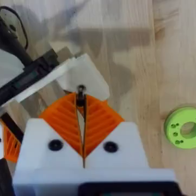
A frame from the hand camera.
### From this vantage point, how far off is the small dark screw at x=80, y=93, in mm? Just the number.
187

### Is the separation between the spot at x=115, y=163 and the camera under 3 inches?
No

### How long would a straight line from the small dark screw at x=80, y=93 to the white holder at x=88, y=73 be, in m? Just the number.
0.034

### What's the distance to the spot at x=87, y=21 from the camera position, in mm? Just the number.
368

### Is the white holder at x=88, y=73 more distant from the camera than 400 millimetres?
No

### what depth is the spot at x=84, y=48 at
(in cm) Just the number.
38.2

